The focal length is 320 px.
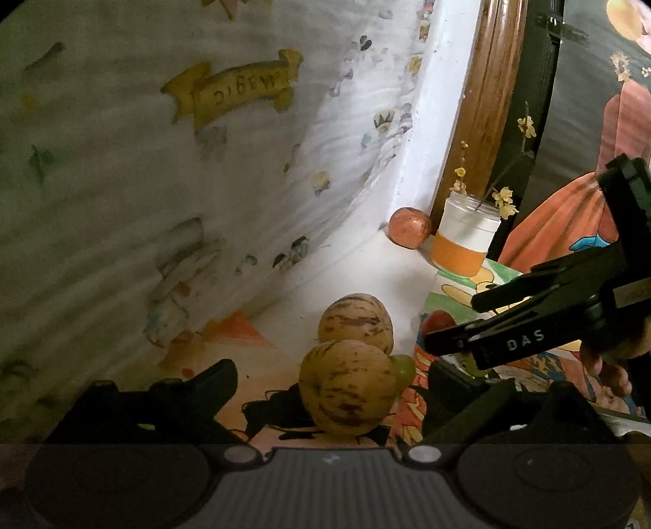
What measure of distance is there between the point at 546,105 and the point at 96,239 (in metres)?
0.808

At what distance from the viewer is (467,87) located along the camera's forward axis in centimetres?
41.8

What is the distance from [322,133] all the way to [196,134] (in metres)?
0.126

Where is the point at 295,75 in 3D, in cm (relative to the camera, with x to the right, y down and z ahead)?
(-1.5, -9.0, 13.0)

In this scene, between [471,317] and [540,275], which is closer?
[540,275]

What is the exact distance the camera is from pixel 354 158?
240mm

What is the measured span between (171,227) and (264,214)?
0.224 feet

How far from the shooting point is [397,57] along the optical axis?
234 mm

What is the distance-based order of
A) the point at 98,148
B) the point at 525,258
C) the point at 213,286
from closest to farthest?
the point at 98,148 < the point at 213,286 < the point at 525,258

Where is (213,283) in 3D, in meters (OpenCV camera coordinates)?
(-0.056, 0.009, 0.152)

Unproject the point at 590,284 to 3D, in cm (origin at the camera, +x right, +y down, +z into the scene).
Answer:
(15.3, 0.9, 13.4)

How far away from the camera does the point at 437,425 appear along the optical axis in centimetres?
17.7

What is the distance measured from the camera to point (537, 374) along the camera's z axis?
0.778 feet

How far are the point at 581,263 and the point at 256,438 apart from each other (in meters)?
0.246

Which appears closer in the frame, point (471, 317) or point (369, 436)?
point (369, 436)

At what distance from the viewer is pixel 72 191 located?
0.065m

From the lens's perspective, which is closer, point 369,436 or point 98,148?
point 98,148

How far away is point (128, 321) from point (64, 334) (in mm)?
30

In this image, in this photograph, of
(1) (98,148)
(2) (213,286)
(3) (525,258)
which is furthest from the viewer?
(3) (525,258)

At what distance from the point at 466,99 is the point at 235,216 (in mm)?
464

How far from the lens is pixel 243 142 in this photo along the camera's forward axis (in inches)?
4.85

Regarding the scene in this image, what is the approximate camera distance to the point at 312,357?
16.5 centimetres

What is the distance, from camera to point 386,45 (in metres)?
0.222
